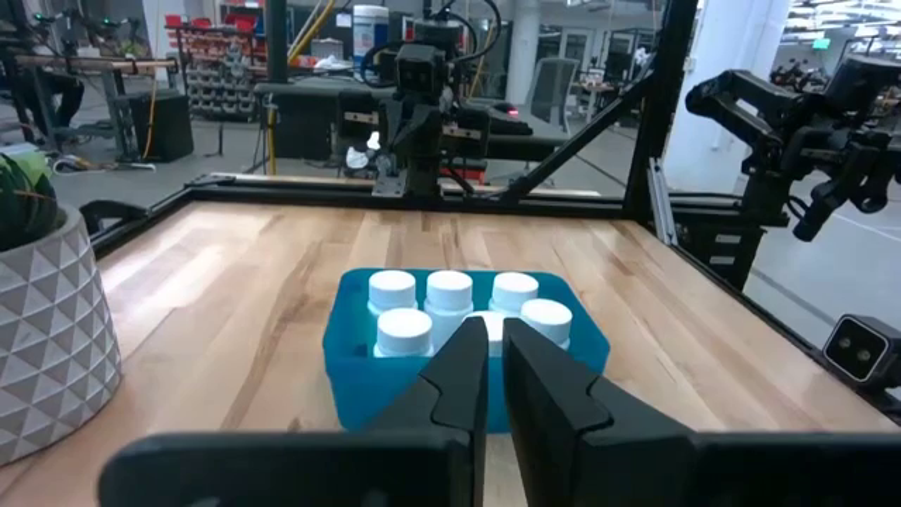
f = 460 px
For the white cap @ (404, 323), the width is 3 cm.
